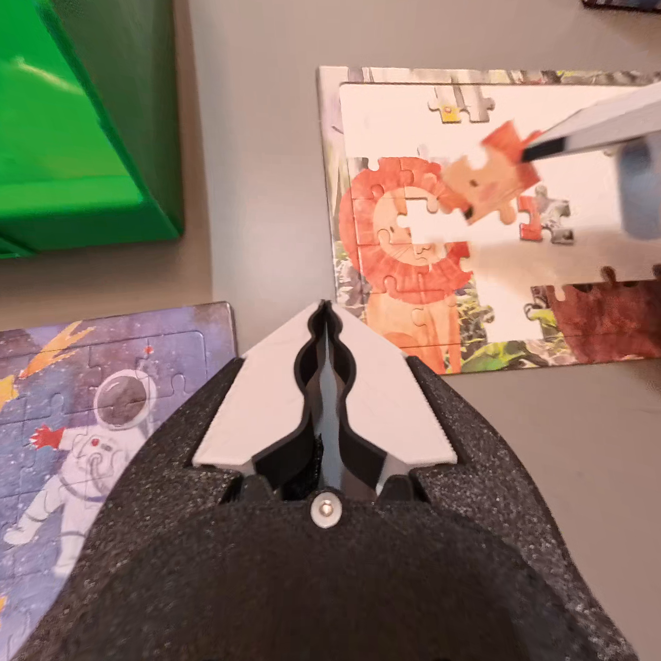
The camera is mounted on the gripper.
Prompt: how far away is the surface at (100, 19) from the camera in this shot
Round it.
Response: Around 9cm.

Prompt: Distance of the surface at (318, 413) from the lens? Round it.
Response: Around 14cm.

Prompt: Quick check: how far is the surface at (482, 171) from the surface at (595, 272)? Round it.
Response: Around 9cm.

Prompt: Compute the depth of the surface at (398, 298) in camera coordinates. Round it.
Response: Around 16cm.

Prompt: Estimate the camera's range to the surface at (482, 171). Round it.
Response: Around 18cm.

